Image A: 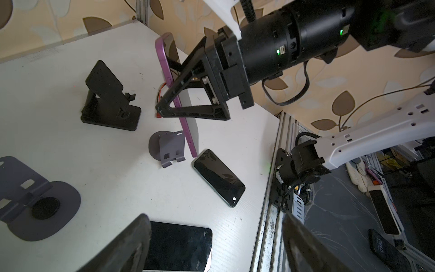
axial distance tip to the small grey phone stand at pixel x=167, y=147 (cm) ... 23
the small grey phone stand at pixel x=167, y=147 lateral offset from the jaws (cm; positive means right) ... -11
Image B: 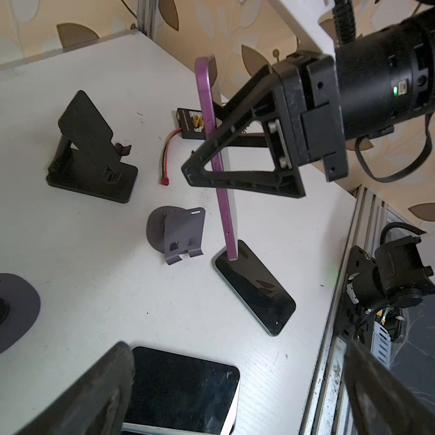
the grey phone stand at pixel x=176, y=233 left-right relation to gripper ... left
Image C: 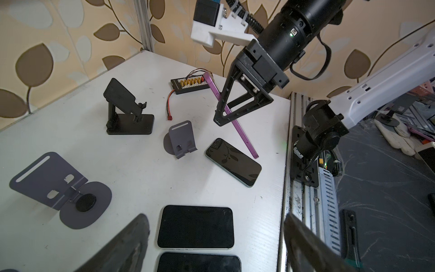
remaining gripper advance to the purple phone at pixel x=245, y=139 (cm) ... 14
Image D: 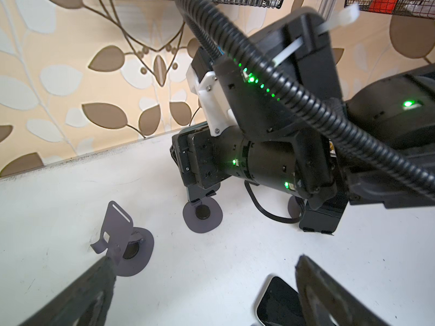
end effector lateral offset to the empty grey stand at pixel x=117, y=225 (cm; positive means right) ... -13
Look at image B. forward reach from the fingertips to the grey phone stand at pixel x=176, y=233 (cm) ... 23
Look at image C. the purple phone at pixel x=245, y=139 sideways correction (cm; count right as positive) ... 4
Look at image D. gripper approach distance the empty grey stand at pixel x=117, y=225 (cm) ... 14
